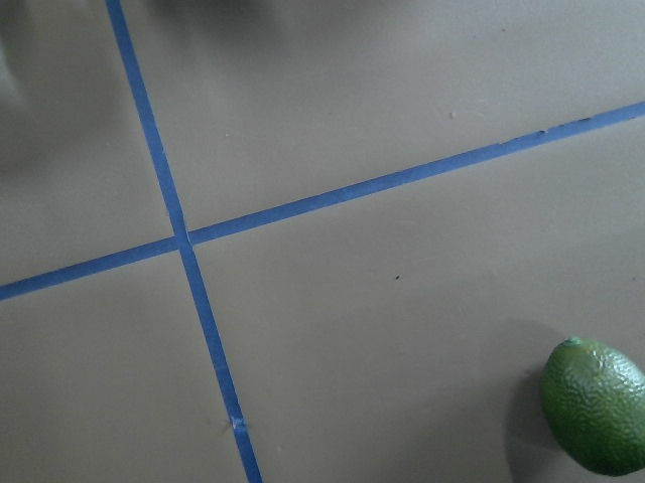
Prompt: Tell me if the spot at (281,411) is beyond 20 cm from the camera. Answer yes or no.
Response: Yes.

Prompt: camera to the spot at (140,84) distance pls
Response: Approx. 32.4 cm.

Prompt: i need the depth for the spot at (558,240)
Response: Approx. 33.2 cm.

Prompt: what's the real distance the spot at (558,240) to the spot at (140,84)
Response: Approx. 31.2 cm.

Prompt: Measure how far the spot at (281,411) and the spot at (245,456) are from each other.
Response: Approx. 4.0 cm.

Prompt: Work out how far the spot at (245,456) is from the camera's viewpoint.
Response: Approx. 32.5 cm.

